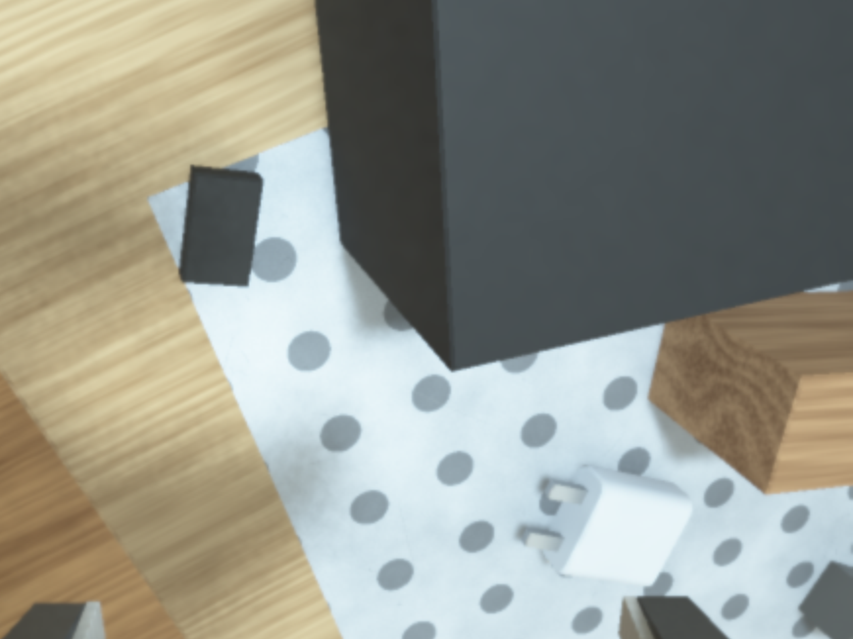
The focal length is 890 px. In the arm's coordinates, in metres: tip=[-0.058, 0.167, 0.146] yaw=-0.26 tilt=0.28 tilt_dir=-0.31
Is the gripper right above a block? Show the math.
Block: at (220, 226)
Going straight down, the gripper lands at: (193, 222)
Error right in the image ≈ 0.008 m
Error up in the image ≈ -0.002 m
Image right, in the arm's axes = (cos(yaw), sin(yaw)) = (cos(-0.26), sin(-0.26)) = (0.966, -0.257)
Image up, in the arm's axes = (-sin(yaw), cos(yaw)) = (0.257, 0.966)
Move = error right * image right + error up * image up = 0.008 * (0.966, -0.257) + (-0.002) * (0.257, 0.966) = (0.007, -0.004) m
New position = tip + move = (-0.058, 0.167) + (0.007, -0.004) = (-0.051, 0.163) m
Distance to move = sqrt(0.007^2 + (-0.004)^2) = 0.008 m
Lined up (within 0.02 m)? 0.008 < 0.02, so yes
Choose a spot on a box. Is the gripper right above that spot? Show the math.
Box: at (587, 130)
Going straight down, the gripper lands at: (193, 222)
Error right in the image ≈ 0.075 m
Error up in the image ≈ 0.038 m
Image right, in the arm's axes = (cos(yaw), sin(yaw)) = (cos(-0.26), sin(-0.26)) = (0.966, -0.257)
Image up, in the arm's axes = (-sin(yaw), cos(yaw)) = (0.257, 0.966)
Move = error right * image right + error up * image up = 0.075 * (0.966, -0.257) + 0.038 * (0.257, 0.966) = (0.082, 0.017) m
New position = tip + move = (-0.058, 0.167) + (0.082, 0.017) = (0.024, 0.184) m
Distance to move = sqrt(0.082^2 + 0.017^2) = 0.084 m
Lined up (within 0.02 m)? 0.084 >= 0.02, so no
